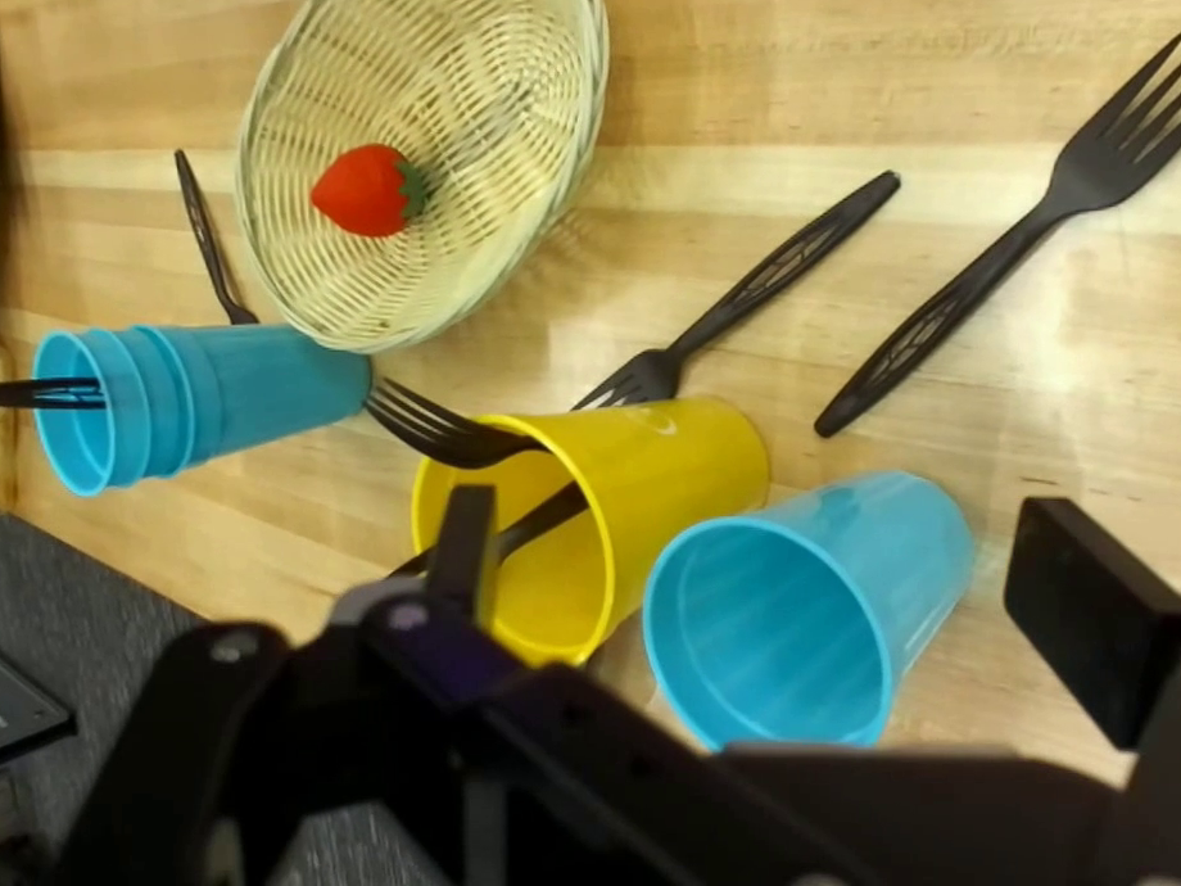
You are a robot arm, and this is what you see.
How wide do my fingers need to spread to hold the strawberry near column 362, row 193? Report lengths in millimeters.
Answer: My estimate is 45 mm.
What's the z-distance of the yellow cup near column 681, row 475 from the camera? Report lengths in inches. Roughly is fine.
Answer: Depth: 13 in.
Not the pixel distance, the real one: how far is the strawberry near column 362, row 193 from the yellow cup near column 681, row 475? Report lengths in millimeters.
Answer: approx 225 mm
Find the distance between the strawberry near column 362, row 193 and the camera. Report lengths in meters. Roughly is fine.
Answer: The strawberry near column 362, row 193 sits about 0.45 m away.
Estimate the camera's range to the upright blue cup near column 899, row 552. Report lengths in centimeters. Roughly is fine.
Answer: 27 cm from the camera.
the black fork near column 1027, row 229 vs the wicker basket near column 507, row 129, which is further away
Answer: My answer is the wicker basket.
